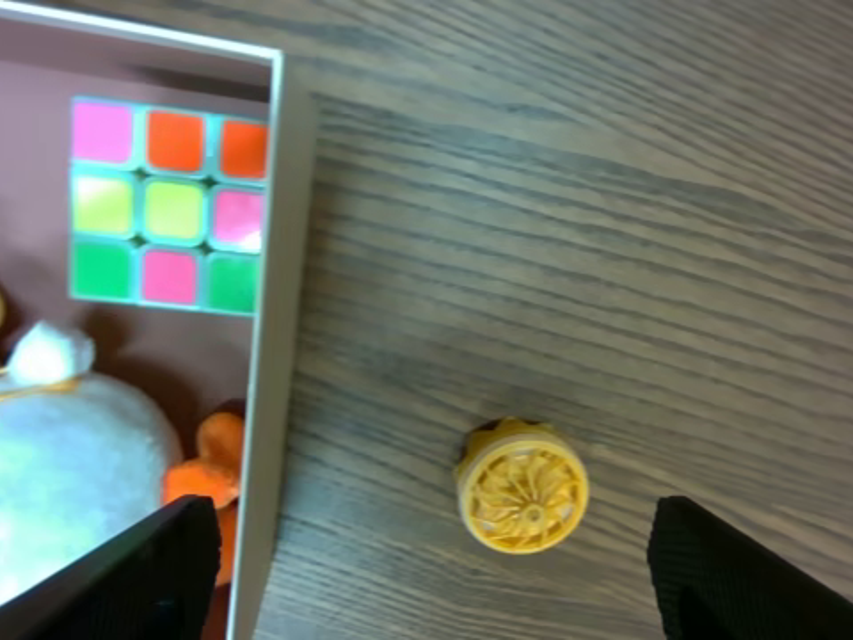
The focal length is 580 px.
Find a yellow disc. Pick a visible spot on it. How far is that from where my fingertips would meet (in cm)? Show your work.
Where the fingertips would meet: pixel (423, 529), depth ≈ 9.5 cm
Yellow disc: pixel (519, 473), depth ≈ 22.3 cm
Ahead = object depth − fingertip depth = 22.3 − 9.5 = 12.8 cm
Right of the fingertips ≈ 3.7 cm
Down from the fingertips ≈ 2.6 cm
Straight-line distance = √(ahead² + right² + down²) = √(12.8² + 3.7² + 2.6²) = 13.6 cm
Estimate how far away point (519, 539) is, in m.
0.229
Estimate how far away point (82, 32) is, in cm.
13.1
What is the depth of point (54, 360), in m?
0.180
